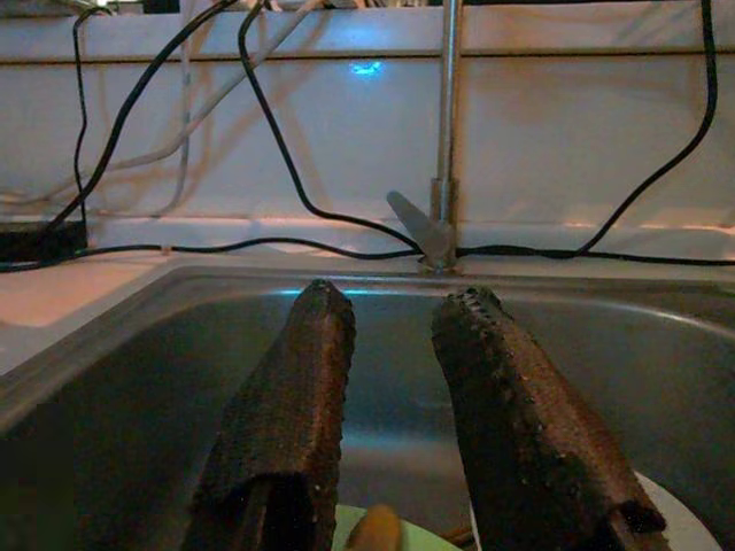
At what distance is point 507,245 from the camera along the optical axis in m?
0.481

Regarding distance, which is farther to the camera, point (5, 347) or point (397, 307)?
point (397, 307)

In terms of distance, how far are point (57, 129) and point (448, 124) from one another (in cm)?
40.4

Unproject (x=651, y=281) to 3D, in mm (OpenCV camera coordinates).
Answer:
(262, 11, 415)

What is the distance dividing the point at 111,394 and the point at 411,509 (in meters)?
0.251

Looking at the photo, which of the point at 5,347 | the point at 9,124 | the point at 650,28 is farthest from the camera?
the point at 9,124

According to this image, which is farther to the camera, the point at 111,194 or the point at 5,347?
the point at 111,194

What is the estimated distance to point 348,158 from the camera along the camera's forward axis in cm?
46.6

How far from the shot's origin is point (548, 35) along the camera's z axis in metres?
0.399

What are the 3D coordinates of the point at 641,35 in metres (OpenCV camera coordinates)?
(0.240, -0.204, 0.394)

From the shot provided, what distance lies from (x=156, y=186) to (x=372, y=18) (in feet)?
0.941

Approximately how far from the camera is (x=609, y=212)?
0.465 metres

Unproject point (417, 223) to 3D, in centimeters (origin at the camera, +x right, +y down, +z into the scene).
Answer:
(4.5, -4.1, 40.1)

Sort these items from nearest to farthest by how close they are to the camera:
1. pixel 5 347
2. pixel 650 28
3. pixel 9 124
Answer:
pixel 5 347 → pixel 650 28 → pixel 9 124

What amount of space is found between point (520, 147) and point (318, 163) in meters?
0.203

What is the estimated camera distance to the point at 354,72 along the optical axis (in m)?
0.439

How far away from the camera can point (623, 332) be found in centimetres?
38.4

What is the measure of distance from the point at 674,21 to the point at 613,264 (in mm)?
218

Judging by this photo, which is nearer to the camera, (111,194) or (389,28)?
(389,28)

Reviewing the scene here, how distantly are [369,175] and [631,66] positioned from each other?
263 millimetres

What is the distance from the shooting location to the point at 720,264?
0.454m

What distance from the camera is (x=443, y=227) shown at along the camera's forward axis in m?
0.405

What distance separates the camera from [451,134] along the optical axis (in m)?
0.400
